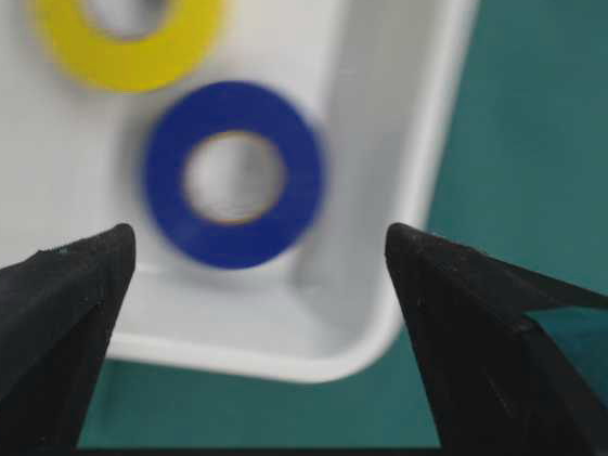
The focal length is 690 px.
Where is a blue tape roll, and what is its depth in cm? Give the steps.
Location: (225, 105)
Edge pixels: (179, 102), (285, 247)
Apparent size = √((285 − 179)² + (247 − 102)²) = 180 px
Physical size ≈ 7.0 cm
Depth = focal length × physical size / apparent size = 690 × 7.0 / 180 = 26.8 cm
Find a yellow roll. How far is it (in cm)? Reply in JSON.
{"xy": [149, 62], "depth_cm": 26.4}
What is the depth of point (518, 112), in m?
0.286
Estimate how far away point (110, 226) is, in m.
0.295
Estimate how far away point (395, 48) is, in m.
0.273
